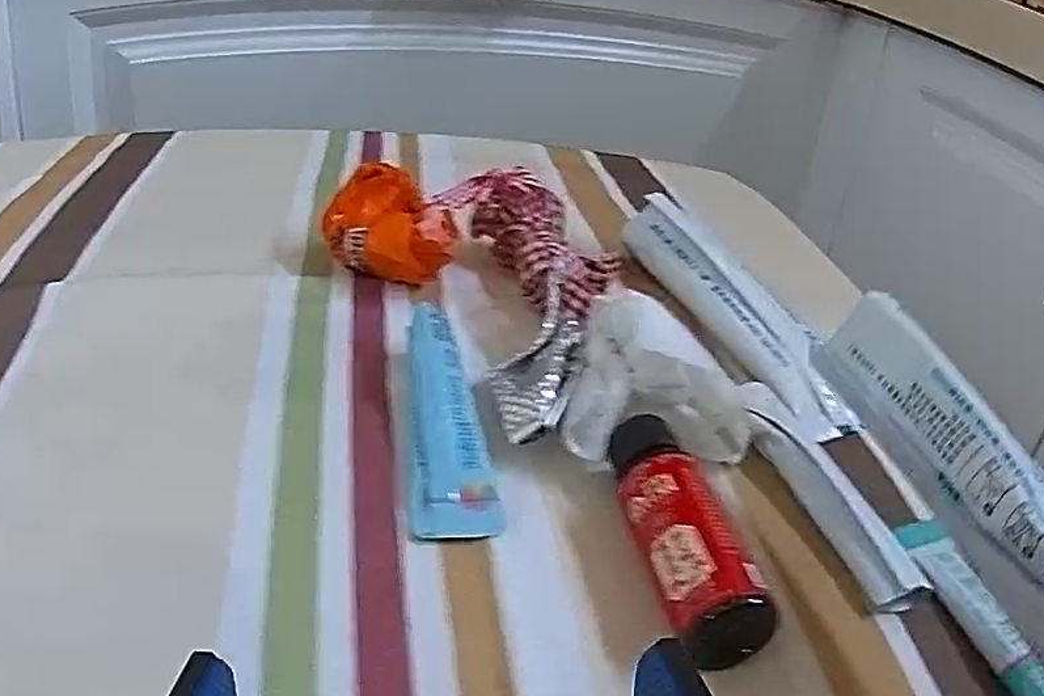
Would you mind estimating how wide the red bottle is?
2 cm
I want to know how far the red bottle is from the camera.
16 cm
